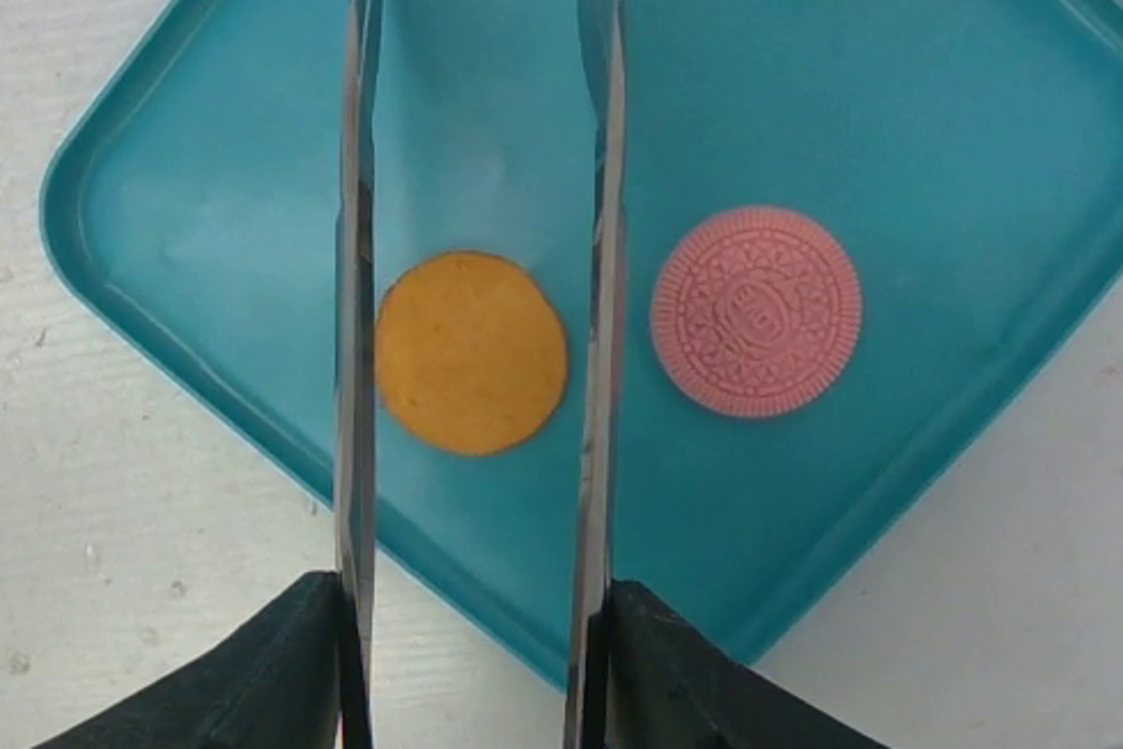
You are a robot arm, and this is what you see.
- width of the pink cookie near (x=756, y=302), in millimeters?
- Approximately 44mm.
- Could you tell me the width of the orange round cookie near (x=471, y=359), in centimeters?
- Best guess: 4.0cm.
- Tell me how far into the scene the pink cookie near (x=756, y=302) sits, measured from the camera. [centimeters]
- Approximately 21.2cm.
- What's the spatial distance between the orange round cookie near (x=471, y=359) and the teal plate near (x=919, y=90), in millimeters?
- 112mm
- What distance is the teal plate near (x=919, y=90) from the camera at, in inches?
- Roughly 8.3in from the viewpoint.
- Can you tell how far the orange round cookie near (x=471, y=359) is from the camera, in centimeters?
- The depth is 21.3cm.
